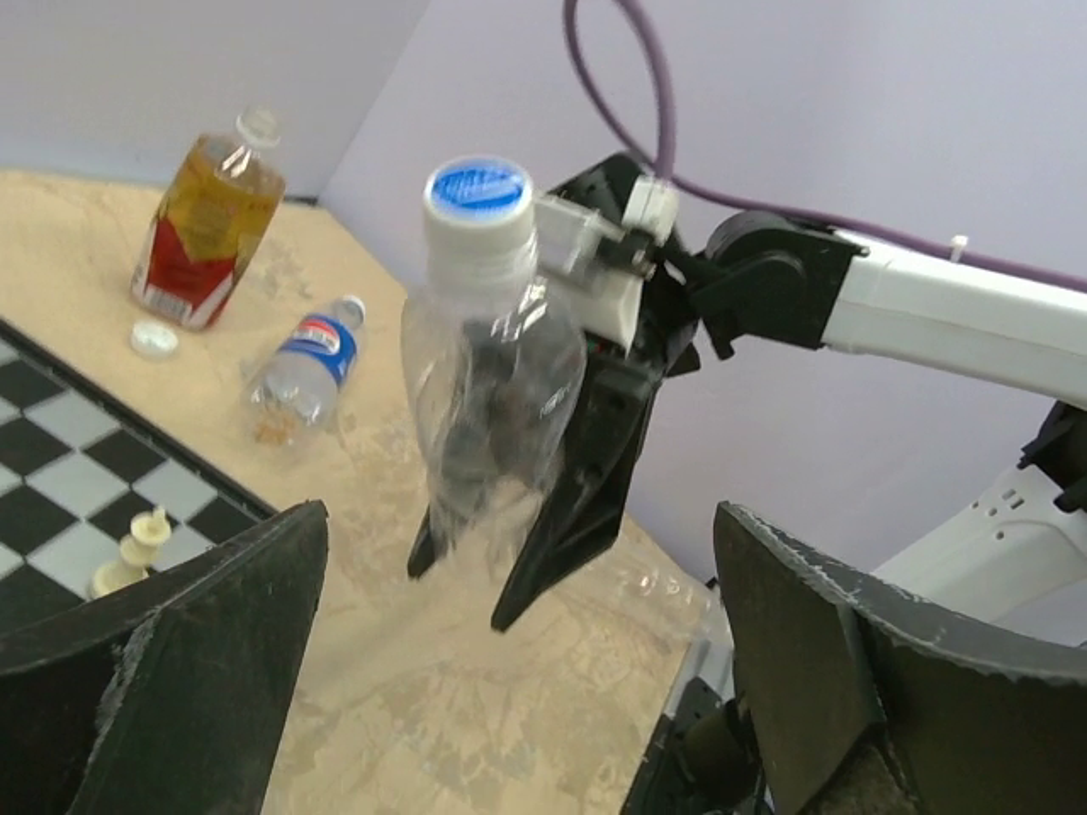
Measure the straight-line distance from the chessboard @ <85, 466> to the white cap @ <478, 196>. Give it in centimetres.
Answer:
It comes to 32.5 centimetres.
